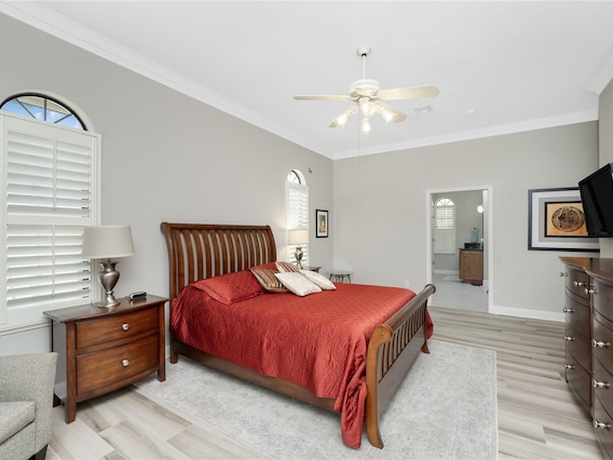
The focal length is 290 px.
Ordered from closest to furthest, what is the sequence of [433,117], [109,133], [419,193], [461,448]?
[461,448] → [109,133] → [433,117] → [419,193]

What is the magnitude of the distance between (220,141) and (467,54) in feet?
9.65

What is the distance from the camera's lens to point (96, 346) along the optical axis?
2.31 meters

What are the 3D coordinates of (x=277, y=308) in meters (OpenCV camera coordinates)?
(-0.25, 0.69, 2.61)

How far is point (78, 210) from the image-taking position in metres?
2.61

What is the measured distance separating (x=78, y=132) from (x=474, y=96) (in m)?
4.28

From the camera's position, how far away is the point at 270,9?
2.27m

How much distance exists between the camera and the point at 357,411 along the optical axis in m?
1.85

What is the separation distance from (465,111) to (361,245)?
3.05 metres

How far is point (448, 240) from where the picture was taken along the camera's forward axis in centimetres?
911

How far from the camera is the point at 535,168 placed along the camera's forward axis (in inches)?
174

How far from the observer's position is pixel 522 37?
2.49 metres

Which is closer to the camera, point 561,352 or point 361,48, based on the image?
point 361,48

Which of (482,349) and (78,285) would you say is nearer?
(78,285)

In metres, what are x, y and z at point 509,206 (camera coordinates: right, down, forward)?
(3.32, -0.38, 4.62)

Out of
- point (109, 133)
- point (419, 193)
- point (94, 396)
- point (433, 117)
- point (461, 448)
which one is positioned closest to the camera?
point (461, 448)

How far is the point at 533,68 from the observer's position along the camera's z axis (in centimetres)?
297

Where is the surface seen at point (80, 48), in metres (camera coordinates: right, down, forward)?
(-1.96, -1.58, 2.66)

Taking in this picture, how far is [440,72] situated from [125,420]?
423cm

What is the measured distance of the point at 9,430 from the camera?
5.00ft

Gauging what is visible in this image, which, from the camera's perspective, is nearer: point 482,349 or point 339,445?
point 339,445

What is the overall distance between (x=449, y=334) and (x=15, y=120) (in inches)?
194

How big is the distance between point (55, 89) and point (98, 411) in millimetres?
2599
